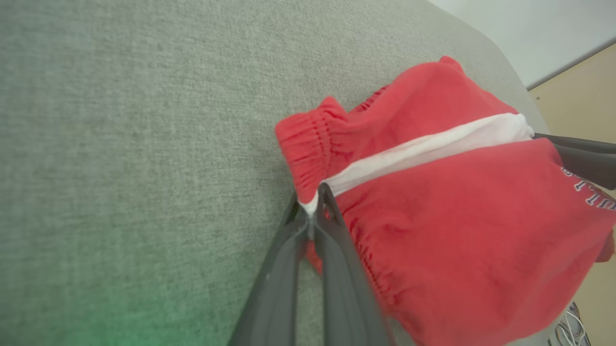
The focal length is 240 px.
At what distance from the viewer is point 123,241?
0.07 m

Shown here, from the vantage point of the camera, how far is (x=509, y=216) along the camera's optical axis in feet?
0.46

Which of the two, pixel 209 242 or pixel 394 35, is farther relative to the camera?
pixel 394 35

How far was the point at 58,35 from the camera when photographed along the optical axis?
3.06 inches

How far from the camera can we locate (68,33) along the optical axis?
0.08 meters

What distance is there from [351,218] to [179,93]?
0.302ft

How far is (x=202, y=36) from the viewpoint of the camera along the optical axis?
10.7 cm

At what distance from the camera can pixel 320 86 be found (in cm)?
13.4

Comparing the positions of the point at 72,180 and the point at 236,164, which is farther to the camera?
the point at 236,164

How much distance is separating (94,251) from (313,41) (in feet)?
0.50

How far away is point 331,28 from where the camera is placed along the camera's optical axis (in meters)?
0.16

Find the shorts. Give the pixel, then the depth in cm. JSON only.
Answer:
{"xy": [456, 206], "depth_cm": 12.7}

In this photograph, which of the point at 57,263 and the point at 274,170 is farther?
the point at 274,170

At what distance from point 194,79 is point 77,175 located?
56 millimetres

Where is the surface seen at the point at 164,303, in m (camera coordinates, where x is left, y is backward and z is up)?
(0.045, -0.071, -0.038)

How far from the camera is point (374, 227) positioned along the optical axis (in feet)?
0.36

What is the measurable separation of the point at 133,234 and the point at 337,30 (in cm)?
17.8

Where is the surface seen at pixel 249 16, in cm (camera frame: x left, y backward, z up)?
(3.3, -12.7, 9.4)
